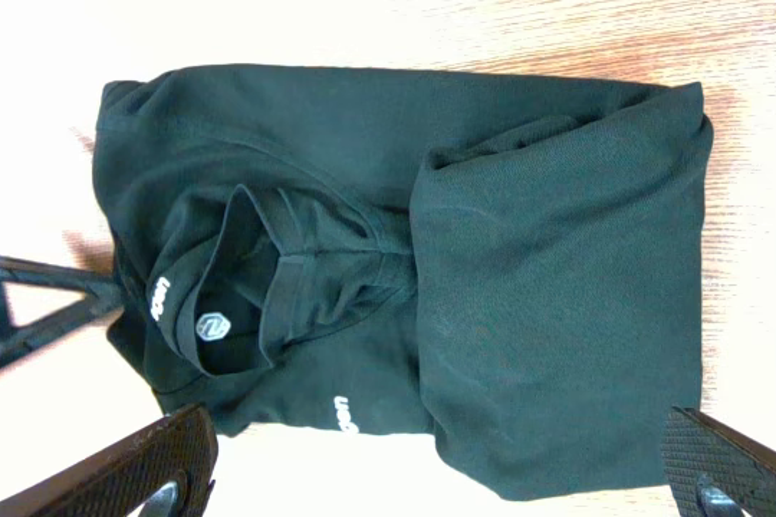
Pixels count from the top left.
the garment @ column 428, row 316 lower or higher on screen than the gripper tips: higher
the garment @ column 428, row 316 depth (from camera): 8.8 inches
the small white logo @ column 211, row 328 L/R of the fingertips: left
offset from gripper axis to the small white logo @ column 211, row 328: left: 5.4 inches, down: 3.0 inches
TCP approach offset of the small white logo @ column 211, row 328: 6.0 inches
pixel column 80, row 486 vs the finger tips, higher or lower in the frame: lower
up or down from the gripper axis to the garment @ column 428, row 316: down
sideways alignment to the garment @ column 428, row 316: left: 0.4 inches
